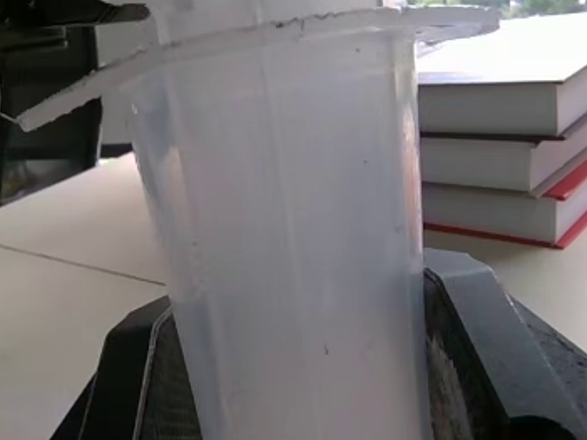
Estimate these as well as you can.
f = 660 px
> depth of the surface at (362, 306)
7.9 cm
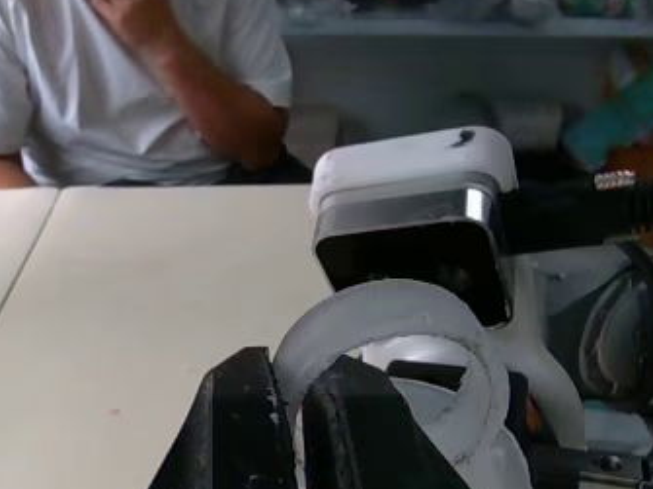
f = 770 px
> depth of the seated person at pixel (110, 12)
89.0 cm
